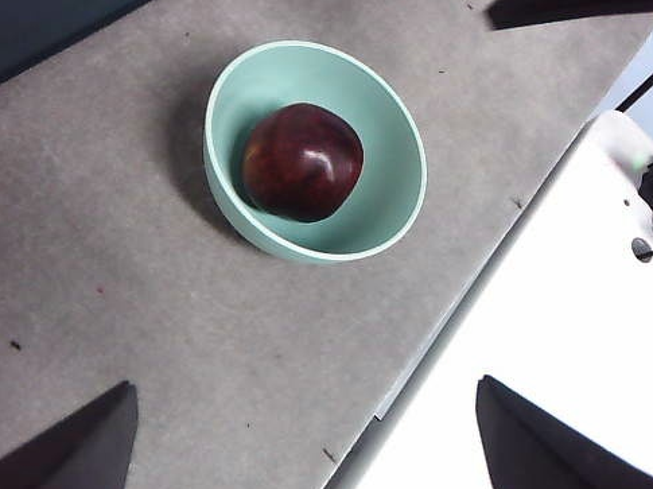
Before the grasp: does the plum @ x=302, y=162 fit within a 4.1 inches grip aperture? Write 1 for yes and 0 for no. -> 1
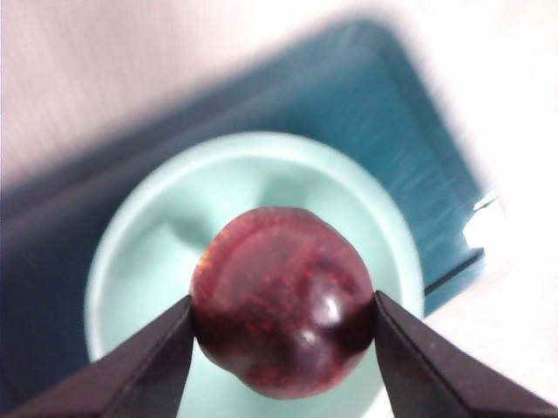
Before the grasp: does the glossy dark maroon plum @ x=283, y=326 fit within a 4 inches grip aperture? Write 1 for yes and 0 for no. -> 1
